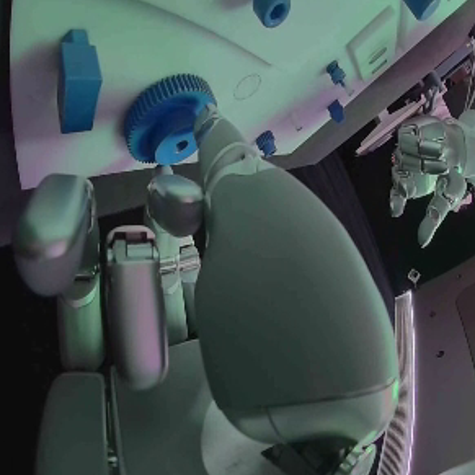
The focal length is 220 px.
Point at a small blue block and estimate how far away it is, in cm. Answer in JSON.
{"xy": [80, 82], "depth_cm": 5.6}
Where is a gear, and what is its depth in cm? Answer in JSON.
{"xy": [159, 126], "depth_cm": 11.6}
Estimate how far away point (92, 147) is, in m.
0.119
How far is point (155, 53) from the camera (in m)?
0.090
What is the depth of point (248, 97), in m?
0.164
